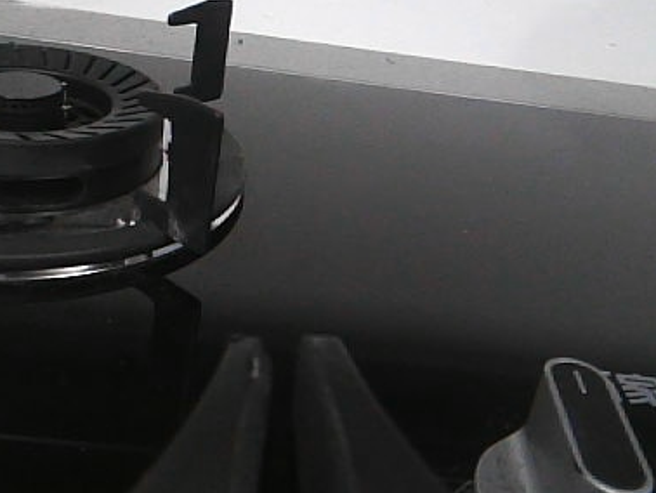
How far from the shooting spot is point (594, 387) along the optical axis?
19.8 centimetres

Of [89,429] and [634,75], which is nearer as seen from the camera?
[89,429]

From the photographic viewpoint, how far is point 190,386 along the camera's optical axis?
0.785ft

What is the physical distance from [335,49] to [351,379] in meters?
0.497

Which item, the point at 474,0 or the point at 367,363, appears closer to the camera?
the point at 367,363

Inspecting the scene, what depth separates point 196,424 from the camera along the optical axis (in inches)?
3.52

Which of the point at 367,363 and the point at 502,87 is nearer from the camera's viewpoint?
the point at 367,363

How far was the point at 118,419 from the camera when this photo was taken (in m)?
0.223

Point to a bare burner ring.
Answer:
[9,167]

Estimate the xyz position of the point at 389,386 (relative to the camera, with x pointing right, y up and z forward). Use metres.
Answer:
(0.018, -0.040, 0.254)

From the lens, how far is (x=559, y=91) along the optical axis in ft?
1.867

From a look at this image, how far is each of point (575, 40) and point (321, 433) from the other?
21.80 inches

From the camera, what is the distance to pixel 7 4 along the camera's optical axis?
1.795 feet

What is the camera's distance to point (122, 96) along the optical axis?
0.335 metres

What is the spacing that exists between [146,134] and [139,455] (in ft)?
0.451

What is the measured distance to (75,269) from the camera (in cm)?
27.1

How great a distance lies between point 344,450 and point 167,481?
0.017 m

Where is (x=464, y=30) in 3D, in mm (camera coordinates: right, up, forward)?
(94, 149, 582)
